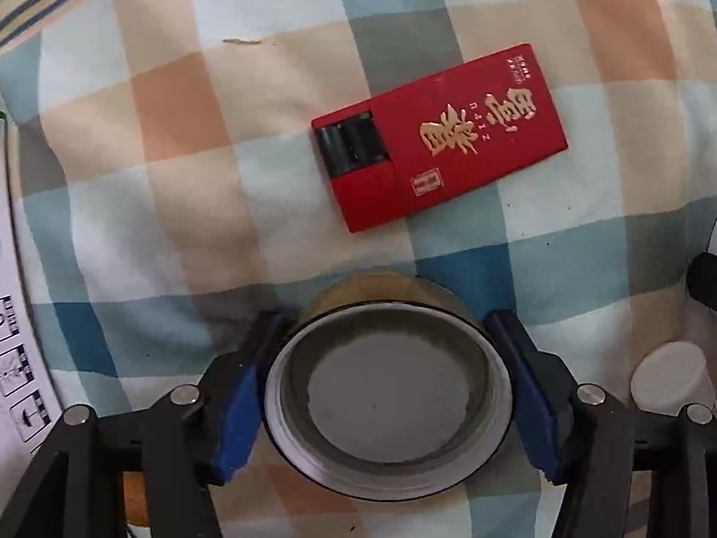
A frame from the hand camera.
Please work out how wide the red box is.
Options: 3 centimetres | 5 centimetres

3 centimetres

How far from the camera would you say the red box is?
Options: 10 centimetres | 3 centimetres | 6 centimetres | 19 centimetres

10 centimetres

